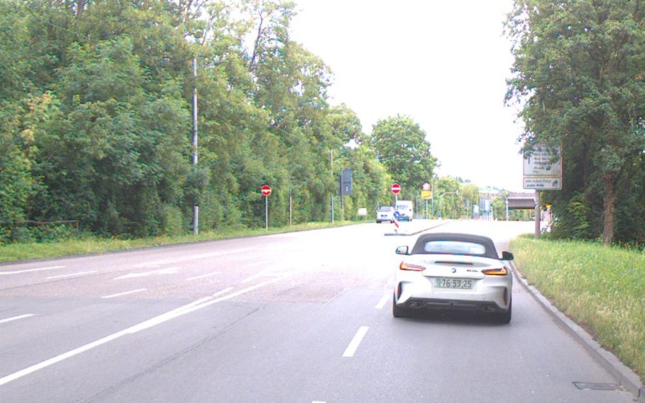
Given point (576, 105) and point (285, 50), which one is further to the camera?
point (285, 50)

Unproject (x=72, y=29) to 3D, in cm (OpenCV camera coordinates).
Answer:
(-1094, -725, 4953)

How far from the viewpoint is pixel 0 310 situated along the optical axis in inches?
669

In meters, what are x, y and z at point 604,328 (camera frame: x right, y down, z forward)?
(3.78, 1.63, 14.12)

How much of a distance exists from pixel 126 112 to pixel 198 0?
10.8 m

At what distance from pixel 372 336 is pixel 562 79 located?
1249 inches

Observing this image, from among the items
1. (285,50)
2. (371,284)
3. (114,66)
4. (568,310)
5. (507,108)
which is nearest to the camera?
(568,310)

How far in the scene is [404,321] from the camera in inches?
634

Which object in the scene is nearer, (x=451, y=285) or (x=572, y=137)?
(x=451, y=285)

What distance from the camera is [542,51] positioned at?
4573 cm

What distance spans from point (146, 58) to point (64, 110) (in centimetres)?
542

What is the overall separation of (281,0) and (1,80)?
130 ft

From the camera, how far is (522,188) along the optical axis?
52.1 m

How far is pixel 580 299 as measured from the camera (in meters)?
17.2

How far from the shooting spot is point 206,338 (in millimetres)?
13520

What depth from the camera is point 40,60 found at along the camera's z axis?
45.1 metres

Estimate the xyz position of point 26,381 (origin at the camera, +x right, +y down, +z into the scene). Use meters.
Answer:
(-2.66, 1.56, 10.16)

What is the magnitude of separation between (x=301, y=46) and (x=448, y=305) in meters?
63.2

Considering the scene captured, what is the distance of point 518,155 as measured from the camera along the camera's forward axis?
46.4 meters

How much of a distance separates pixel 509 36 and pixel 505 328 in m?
40.5

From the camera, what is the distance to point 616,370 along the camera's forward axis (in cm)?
1155

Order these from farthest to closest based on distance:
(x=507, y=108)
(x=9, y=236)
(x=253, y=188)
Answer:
(x=253, y=188)
(x=507, y=108)
(x=9, y=236)
